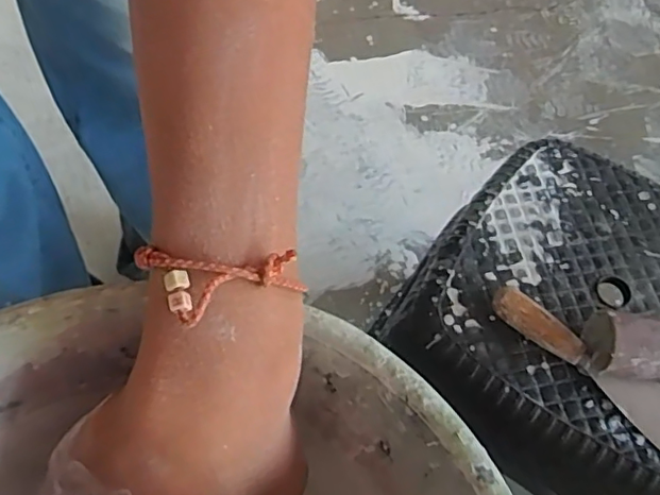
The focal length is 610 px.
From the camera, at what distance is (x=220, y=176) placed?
0.698ft

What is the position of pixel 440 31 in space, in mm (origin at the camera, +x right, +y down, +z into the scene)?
(225, -441, 1240)

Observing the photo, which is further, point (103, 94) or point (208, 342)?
point (103, 94)

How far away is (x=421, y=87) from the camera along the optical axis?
3.869 ft

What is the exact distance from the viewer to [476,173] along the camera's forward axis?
1.095m

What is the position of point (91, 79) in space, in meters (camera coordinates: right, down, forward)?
(-0.231, -0.164, 0.610)

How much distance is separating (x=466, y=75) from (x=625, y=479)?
925 millimetres

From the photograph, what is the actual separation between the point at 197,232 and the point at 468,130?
3.287 ft

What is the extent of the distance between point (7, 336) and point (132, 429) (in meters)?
0.068

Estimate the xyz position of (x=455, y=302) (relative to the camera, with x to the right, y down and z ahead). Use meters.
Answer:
(0.098, 0.043, 0.473)

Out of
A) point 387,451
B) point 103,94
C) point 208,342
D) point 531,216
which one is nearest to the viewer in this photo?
point 208,342

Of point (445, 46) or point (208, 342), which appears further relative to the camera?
point (445, 46)

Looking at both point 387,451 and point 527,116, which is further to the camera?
point 527,116

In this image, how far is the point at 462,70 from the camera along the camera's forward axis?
47.29 inches

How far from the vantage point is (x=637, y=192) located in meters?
0.532

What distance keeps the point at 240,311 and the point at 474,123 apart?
3.334 feet

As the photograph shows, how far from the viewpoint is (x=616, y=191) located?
21.04 inches

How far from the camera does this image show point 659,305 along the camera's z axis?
1.576 feet

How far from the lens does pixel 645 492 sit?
0.417m

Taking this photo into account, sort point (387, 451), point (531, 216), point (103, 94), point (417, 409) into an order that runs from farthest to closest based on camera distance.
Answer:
1. point (103, 94)
2. point (531, 216)
3. point (387, 451)
4. point (417, 409)

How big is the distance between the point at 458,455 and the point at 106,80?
521 mm

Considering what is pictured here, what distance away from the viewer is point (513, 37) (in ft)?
4.175

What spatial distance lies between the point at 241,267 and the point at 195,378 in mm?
39
